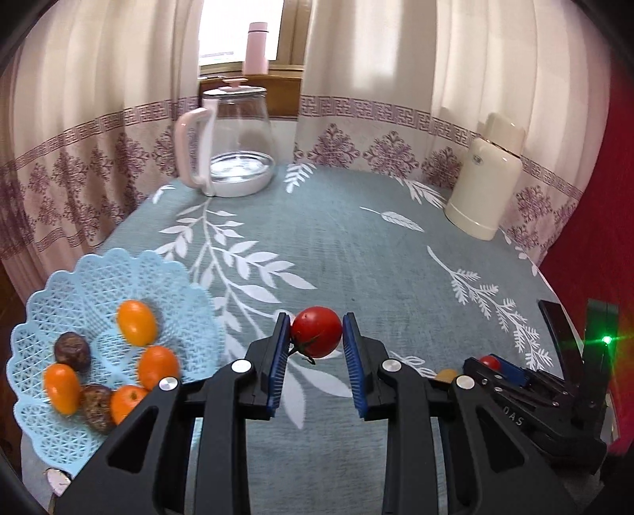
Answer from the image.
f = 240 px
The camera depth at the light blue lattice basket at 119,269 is 187 millimeters.
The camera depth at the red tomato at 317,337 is 111 millimeters.
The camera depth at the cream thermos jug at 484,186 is 353 millimeters.
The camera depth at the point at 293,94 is 490 millimeters.
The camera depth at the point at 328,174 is 503 millimeters.
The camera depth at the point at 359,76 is 449 millimeters.
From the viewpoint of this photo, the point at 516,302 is 270 millimeters away.
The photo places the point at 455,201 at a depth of 420 millimeters.
